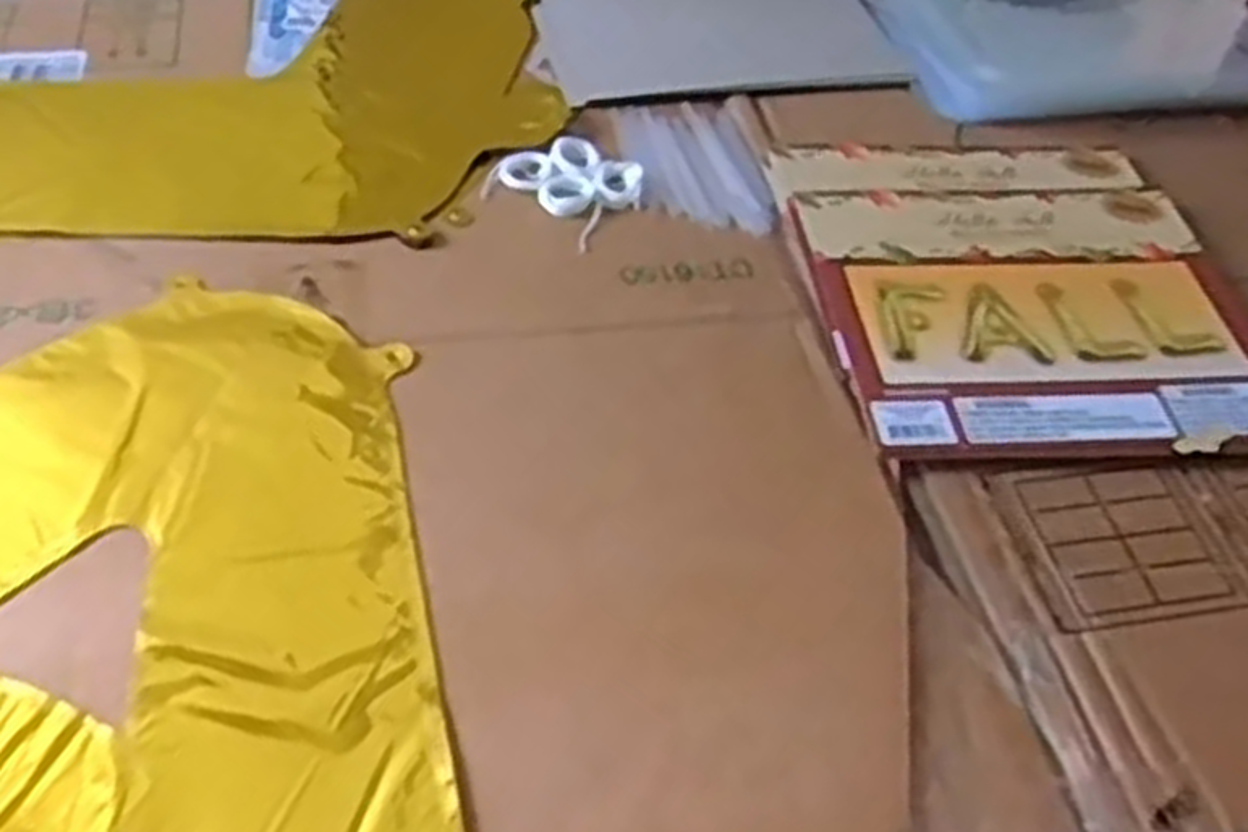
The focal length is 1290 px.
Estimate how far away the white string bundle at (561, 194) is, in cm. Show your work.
Endpoints: (479, 194), (643, 170)
True size ≈ 8.2 cm
Size in the image = √((643 − 479)² + (194 − 170)²) = 166 px
Depth = focal length × true size ÷ size in the image = 1290 × 8.2 ÷ 166 = 63.7 cm
